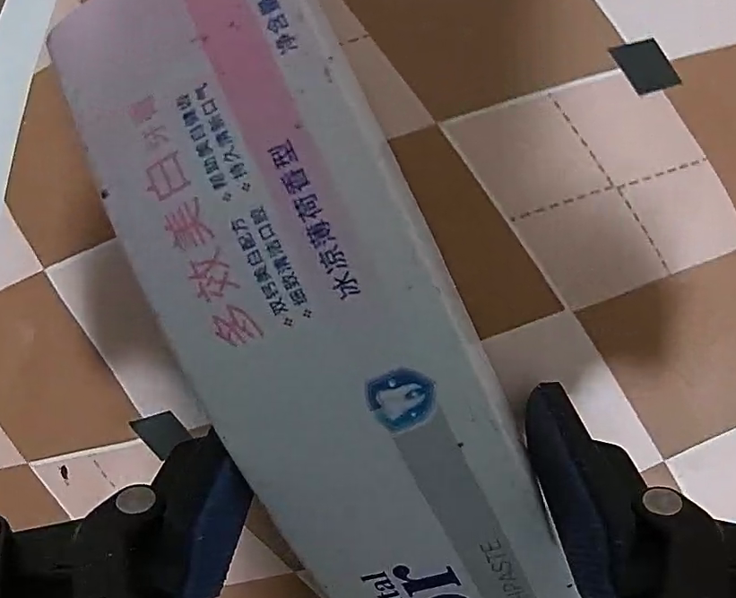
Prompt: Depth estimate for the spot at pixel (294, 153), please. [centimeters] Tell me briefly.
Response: The spot at pixel (294, 153) sits about 8 cm away.

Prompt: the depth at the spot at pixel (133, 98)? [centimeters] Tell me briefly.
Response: 9 cm, roughly.

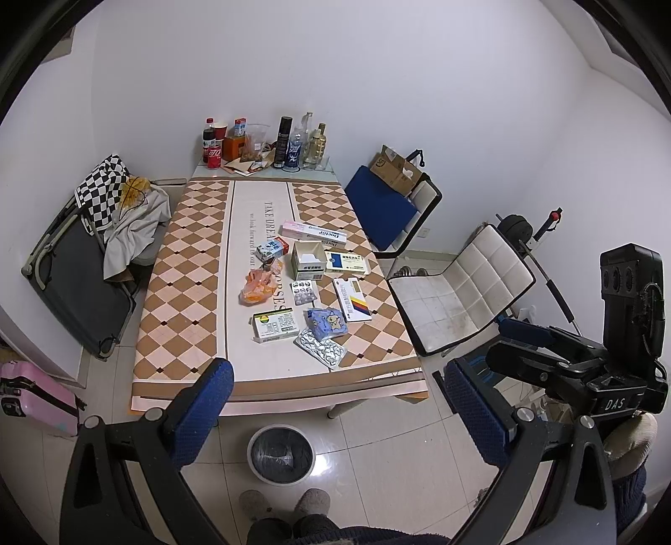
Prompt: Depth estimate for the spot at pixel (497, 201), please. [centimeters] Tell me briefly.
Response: The spot at pixel (497, 201) sits about 168 cm away.

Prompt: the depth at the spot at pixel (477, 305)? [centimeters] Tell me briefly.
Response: 118 cm, roughly.

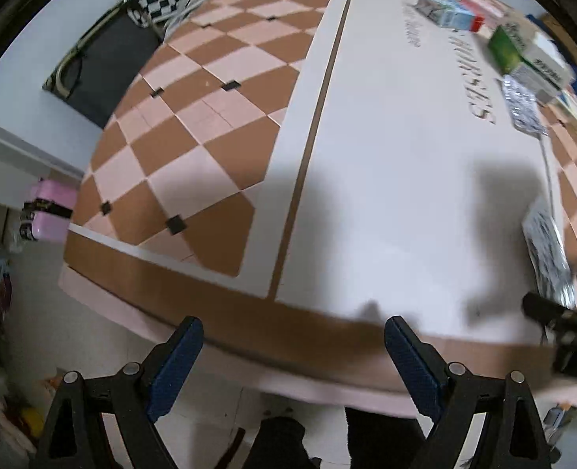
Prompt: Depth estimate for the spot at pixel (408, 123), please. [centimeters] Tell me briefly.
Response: The spot at pixel (408, 123) sits about 16 cm away.

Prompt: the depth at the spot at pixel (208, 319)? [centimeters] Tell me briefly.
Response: 15 cm, roughly.

